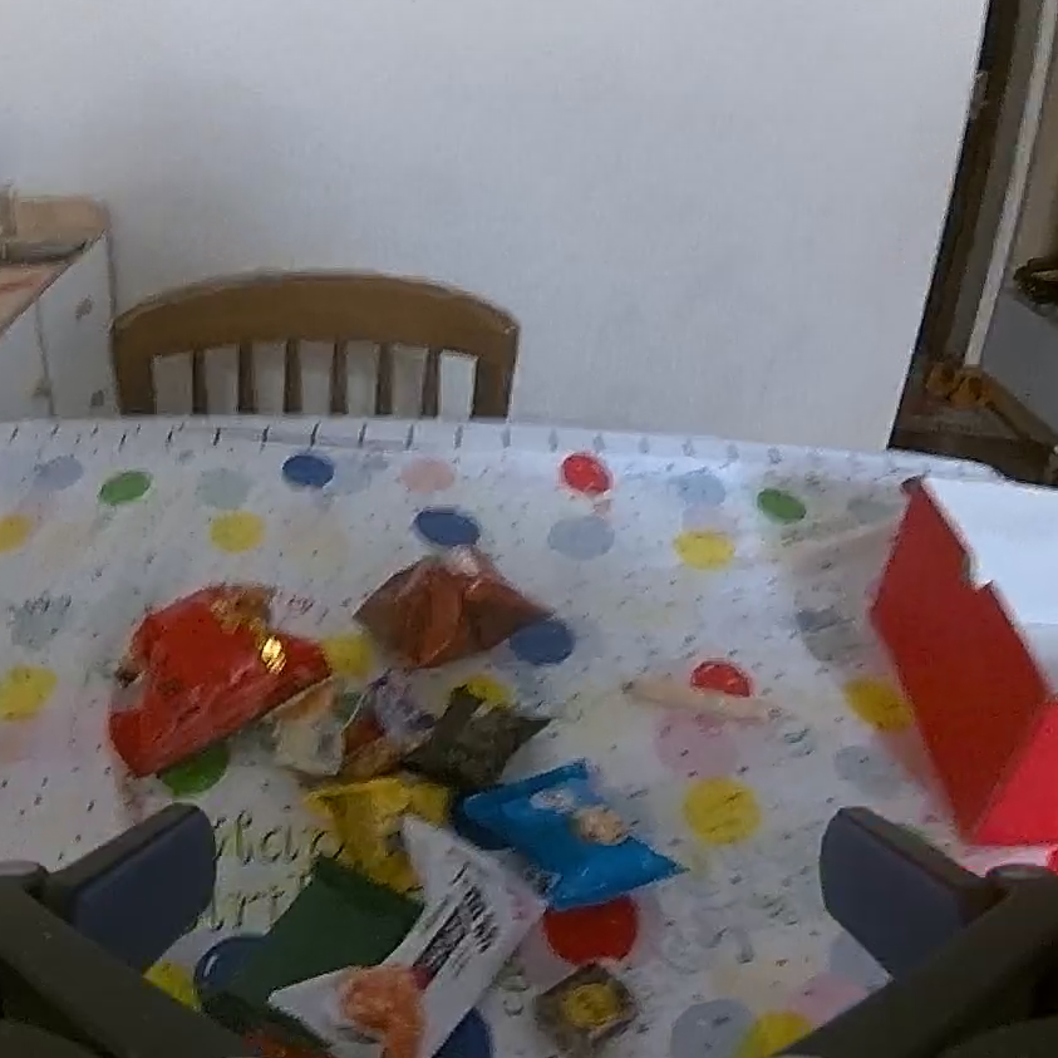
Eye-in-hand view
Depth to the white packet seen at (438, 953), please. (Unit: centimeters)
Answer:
around 32.9 centimeters
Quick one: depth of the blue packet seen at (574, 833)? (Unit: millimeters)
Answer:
around 392 millimeters
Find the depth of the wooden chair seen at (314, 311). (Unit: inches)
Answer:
around 38.2 inches
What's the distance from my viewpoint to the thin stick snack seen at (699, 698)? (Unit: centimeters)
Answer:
around 51.7 centimeters
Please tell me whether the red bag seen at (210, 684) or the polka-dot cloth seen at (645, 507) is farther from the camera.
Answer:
the polka-dot cloth
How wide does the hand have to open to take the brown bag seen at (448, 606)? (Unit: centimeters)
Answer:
around 7.9 centimeters
